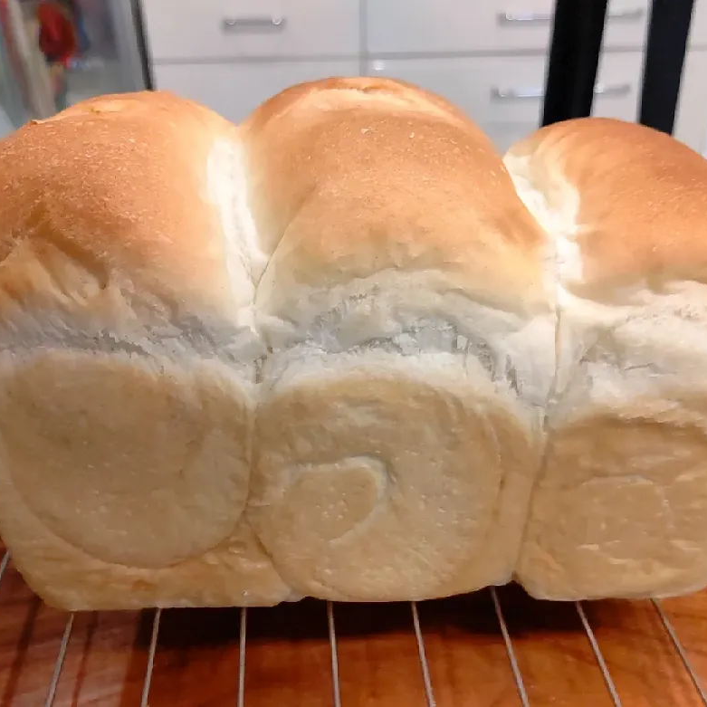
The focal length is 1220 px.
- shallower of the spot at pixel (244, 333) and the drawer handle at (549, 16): the spot at pixel (244, 333)
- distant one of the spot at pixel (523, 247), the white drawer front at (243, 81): the white drawer front at (243, 81)
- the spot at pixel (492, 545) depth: 81 cm
